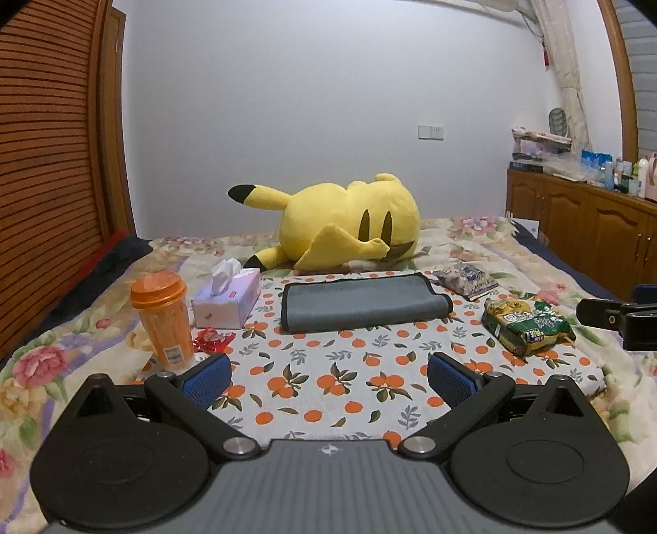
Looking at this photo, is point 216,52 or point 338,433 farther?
point 216,52

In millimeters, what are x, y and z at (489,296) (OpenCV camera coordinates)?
(338, 27, 594)

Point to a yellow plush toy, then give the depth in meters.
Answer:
(349, 230), 0.781 meters

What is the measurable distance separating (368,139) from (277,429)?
1.750m

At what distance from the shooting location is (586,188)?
1.062 m

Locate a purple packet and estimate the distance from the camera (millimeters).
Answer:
(466,279), 607 millimeters

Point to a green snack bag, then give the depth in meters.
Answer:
(528, 327), 0.406 meters

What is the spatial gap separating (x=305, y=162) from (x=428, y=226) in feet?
3.142

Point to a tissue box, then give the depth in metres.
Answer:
(228, 300), 0.497 metres

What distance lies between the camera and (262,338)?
488 millimetres

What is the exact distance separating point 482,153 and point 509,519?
216.7 centimetres

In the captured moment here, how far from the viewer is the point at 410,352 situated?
0.438 m

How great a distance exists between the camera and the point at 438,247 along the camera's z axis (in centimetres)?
93.8

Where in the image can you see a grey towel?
[361,306]

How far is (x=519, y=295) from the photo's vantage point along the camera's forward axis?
0.605m

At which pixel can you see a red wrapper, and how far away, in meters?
[212, 341], 0.455 meters

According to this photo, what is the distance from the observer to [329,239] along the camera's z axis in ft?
2.324

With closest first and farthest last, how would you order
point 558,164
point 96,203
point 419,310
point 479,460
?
1. point 479,460
2. point 419,310
3. point 96,203
4. point 558,164

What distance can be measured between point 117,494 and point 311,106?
6.240ft

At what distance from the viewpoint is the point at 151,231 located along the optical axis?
71.44 inches

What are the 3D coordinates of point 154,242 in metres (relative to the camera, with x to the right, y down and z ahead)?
(-0.655, -0.154, 0.985)

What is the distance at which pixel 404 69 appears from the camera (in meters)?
1.513

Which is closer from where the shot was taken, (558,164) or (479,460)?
(479,460)
